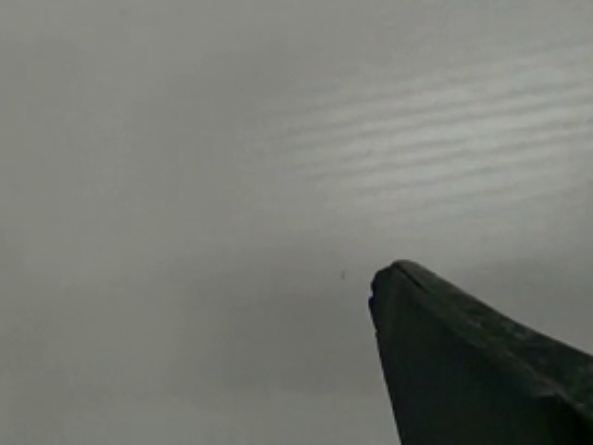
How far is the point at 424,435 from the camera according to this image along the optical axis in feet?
0.414

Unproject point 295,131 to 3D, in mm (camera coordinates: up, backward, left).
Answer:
(25, -236, 1)

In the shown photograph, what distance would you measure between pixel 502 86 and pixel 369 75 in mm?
33

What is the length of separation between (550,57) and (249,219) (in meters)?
0.088

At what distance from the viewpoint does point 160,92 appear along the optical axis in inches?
9.80

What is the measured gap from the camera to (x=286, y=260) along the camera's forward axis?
239mm

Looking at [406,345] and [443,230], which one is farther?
[443,230]

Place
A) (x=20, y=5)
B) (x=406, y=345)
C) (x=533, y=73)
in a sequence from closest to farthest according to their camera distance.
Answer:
1. (x=406, y=345)
2. (x=533, y=73)
3. (x=20, y=5)

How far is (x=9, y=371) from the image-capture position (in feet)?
0.893

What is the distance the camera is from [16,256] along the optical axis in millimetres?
269

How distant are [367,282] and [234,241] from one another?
3.9cm

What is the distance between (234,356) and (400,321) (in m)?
0.115

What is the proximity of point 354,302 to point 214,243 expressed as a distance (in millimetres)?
43

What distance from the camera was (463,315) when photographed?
0.375ft

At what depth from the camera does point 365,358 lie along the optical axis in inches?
9.18

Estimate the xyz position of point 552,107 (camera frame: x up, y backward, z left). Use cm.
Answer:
(2.8, -21.5, -6.1)

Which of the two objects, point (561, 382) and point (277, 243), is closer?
point (561, 382)

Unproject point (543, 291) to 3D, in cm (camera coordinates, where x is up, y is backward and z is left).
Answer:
(-1.6, -21.8, -5.9)

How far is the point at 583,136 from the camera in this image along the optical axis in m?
0.213

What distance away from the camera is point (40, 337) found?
26.7 cm

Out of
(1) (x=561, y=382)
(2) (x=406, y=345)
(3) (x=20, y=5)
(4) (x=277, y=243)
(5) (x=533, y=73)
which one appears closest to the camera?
(1) (x=561, y=382)

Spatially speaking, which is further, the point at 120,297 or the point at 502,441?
the point at 120,297

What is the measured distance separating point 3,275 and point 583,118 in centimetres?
17.9
